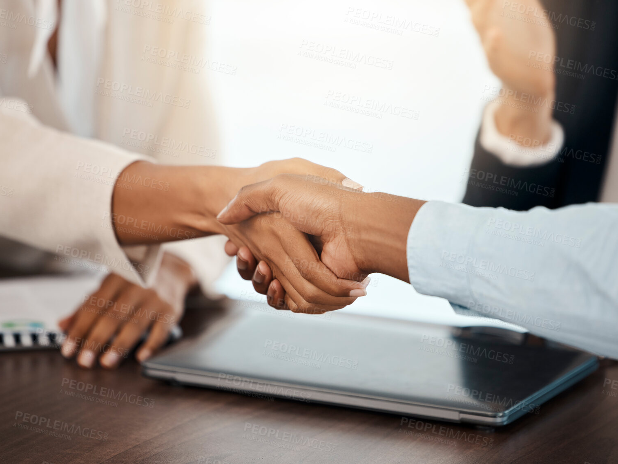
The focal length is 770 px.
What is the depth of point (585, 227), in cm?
51.3
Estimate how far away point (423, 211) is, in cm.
55.8
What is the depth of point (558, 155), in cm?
84.1
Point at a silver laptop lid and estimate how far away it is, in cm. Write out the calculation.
Position in the image: (378, 361)
Edge pixels: (144, 364), (593, 368)
Size in the image = √((593 - 144)² + (368 - 364)²) = 449 px
True size ≈ 37.0 cm
Depth = focal length × true size / size in the image = 770 × 37.0 / 449 = 63.5 cm
